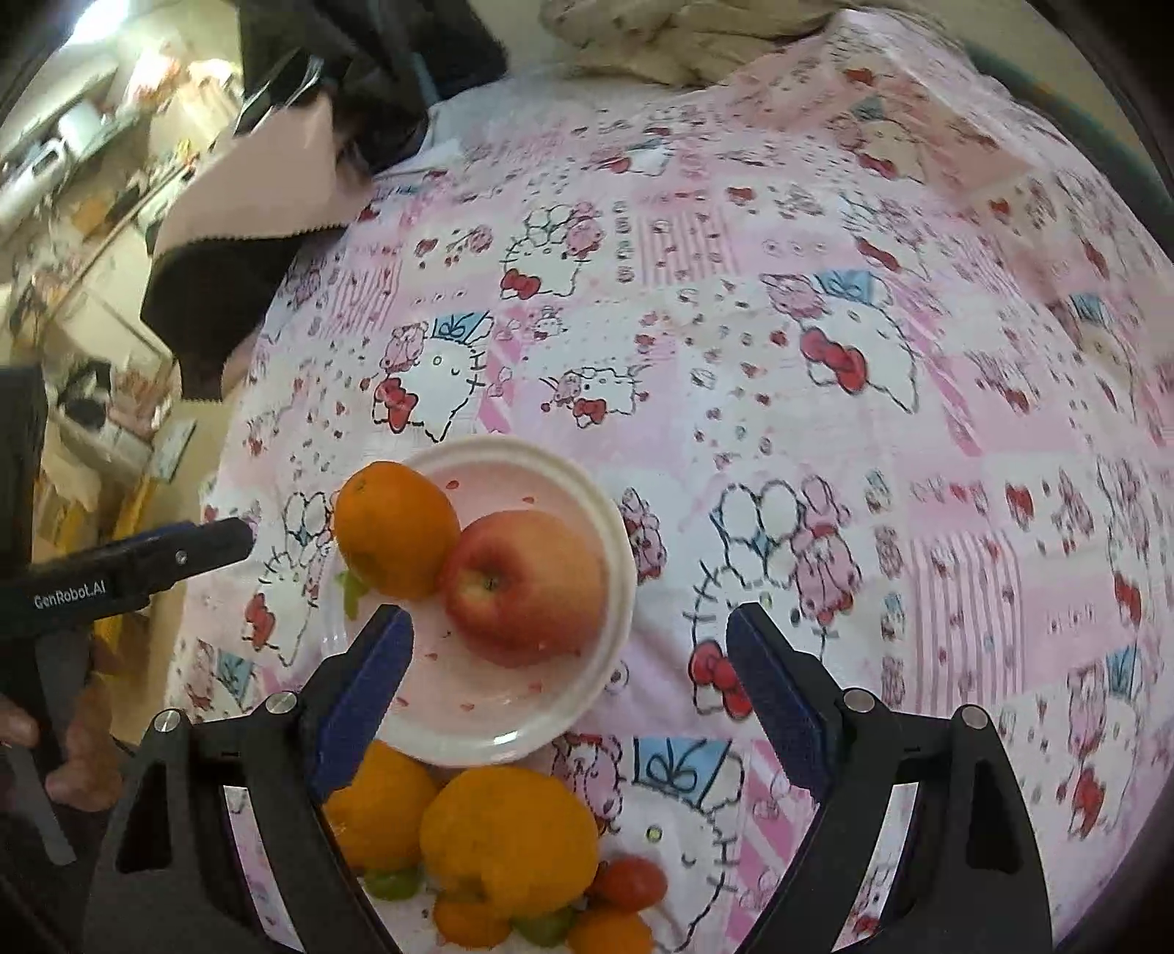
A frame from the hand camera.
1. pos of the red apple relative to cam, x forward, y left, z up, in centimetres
(19.5, 1.9, -4.4)
